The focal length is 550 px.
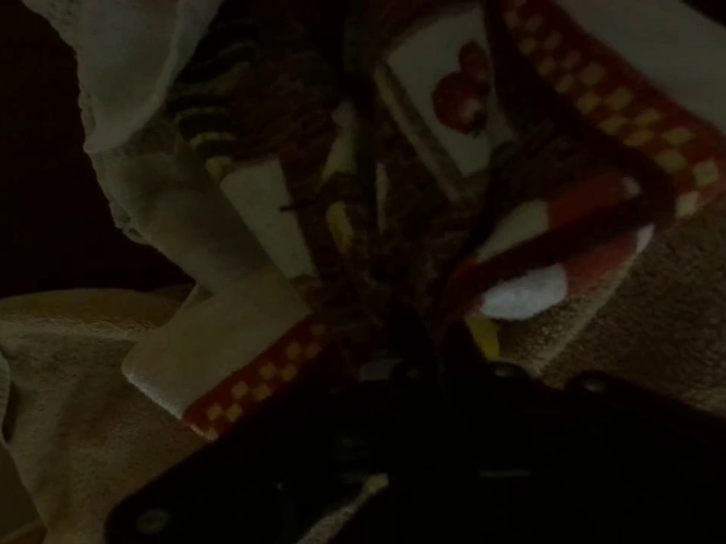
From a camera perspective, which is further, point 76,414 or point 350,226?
point 76,414

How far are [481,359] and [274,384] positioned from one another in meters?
0.07

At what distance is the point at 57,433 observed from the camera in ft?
1.44

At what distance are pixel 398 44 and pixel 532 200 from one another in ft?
0.21

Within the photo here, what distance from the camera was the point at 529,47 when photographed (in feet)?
0.56

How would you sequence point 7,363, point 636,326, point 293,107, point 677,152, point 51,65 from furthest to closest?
point 7,363
point 51,65
point 636,326
point 293,107
point 677,152

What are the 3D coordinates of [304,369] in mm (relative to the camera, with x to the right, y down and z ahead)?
(-19, 31, 177)

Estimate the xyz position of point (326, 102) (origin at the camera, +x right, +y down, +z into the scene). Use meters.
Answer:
(-0.012, -0.055, 0.179)

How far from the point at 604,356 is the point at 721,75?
137mm

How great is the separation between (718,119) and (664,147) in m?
0.01

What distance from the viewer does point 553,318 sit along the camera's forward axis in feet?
0.81

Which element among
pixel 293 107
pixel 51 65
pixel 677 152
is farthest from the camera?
pixel 51 65

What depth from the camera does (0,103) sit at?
0.36 meters

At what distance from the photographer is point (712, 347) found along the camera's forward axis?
0.24m

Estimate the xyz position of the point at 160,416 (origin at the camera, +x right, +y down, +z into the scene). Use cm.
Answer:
(-14.4, 10.3, 38.7)

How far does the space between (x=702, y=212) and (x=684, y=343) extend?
0.06 metres

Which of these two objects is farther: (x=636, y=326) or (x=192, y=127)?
(x=636, y=326)

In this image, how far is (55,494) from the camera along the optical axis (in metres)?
0.47

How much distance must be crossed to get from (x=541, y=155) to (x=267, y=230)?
85 millimetres

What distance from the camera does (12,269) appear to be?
409mm

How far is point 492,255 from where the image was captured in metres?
0.15

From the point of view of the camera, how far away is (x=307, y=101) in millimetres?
179

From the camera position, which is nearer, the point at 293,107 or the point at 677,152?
the point at 677,152
